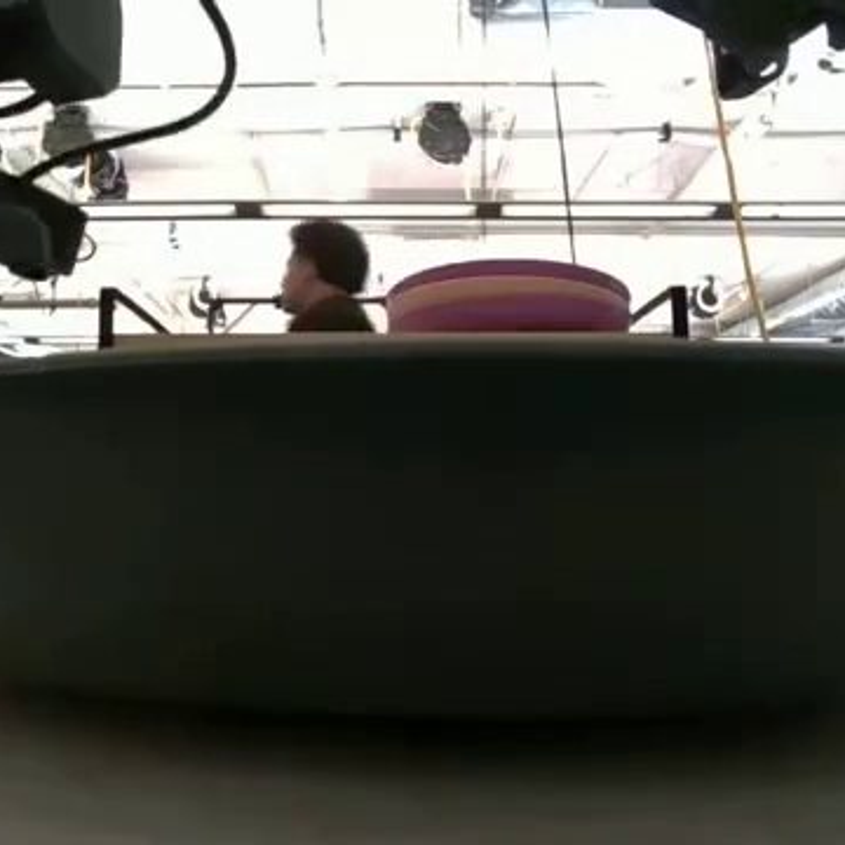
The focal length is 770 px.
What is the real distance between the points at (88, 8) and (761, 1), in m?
0.292
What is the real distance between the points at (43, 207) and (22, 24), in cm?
8.8
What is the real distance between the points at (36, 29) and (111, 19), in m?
0.042
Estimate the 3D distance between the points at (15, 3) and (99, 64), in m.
0.037
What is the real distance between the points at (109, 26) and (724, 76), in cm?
31.7
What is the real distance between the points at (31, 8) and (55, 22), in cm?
0.9
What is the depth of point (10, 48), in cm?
29.6
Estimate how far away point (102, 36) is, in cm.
31.3
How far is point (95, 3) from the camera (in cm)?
30.8
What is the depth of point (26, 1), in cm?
28.1
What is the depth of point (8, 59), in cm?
30.1
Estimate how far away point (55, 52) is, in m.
0.296
